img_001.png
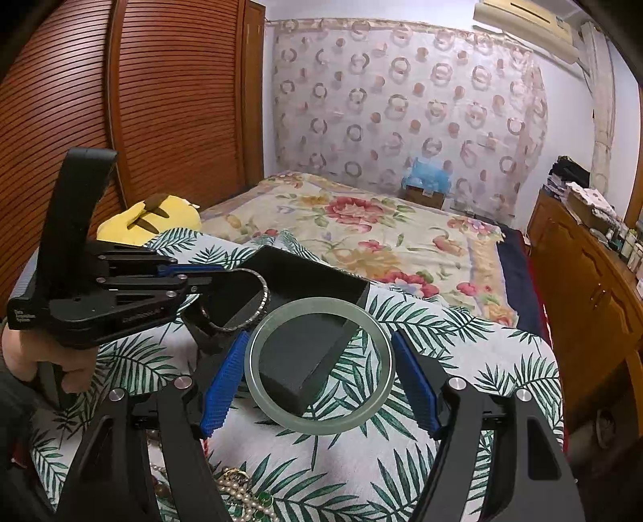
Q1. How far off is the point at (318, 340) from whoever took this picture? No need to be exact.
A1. about 241 millimeters

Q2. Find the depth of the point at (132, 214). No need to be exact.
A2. about 559 millimeters

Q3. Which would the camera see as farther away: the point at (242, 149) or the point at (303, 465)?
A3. the point at (242, 149)

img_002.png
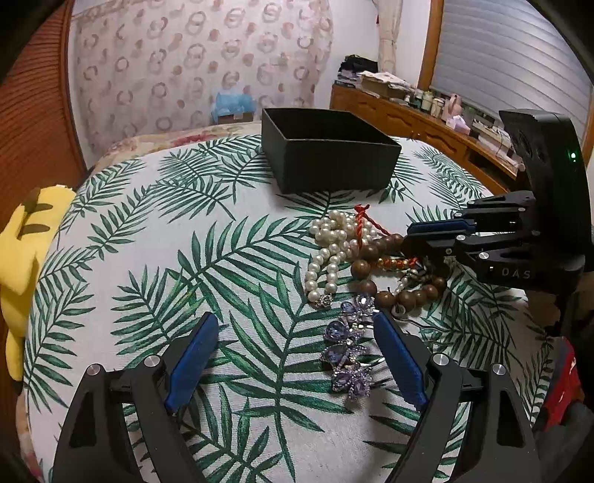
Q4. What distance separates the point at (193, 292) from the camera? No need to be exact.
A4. about 137 millimeters

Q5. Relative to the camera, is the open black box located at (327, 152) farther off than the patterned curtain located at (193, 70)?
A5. no

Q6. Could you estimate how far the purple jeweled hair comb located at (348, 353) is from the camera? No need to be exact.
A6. about 111 millimeters

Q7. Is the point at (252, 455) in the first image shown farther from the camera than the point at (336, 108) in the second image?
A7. no

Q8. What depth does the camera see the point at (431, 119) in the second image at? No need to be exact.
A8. about 1139 millimeters

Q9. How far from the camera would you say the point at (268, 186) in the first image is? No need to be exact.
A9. about 1269 millimeters

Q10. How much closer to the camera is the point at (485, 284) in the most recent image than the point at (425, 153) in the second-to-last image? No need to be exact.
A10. 1512 millimeters

